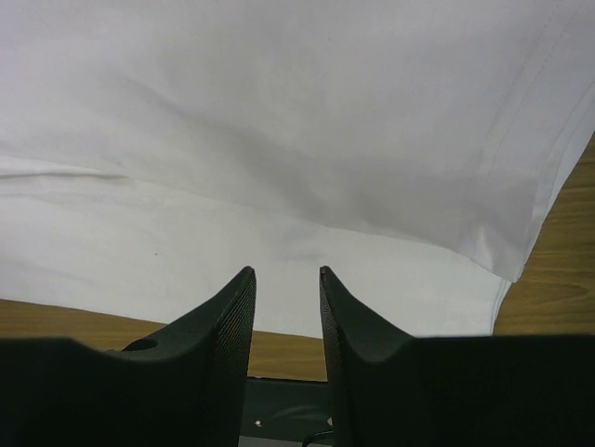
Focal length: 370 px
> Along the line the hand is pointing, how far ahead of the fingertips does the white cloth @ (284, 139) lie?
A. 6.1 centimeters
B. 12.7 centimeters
A. 6.1 centimeters
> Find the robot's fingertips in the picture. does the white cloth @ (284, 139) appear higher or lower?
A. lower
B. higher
B. higher
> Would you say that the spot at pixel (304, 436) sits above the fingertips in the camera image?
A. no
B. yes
A. no
